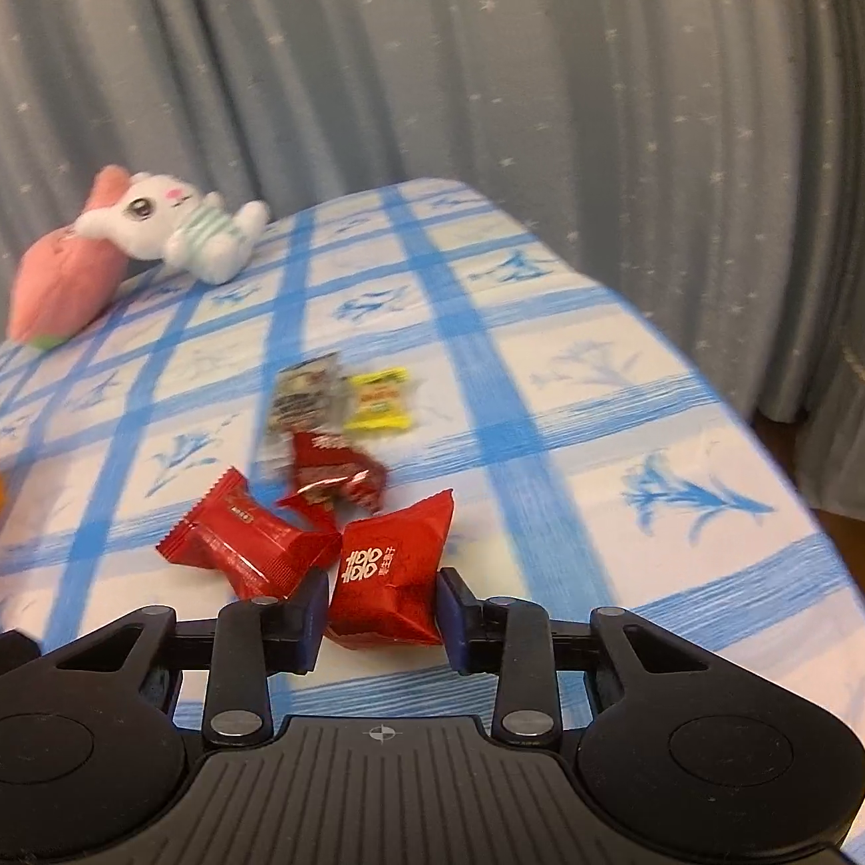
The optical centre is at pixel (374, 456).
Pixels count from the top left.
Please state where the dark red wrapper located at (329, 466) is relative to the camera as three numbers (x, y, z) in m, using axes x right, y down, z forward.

(-0.022, 0.002, 0.205)

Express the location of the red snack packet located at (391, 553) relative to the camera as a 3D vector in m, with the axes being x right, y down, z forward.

(0.003, 0.027, 0.144)

